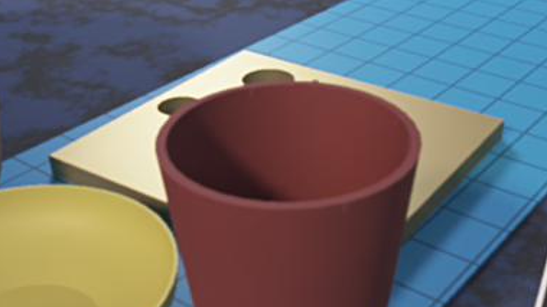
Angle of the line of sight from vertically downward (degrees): 60 degrees
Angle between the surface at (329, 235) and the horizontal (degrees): 84 degrees
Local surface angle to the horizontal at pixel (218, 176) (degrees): 84 degrees
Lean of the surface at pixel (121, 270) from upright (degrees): 63 degrees
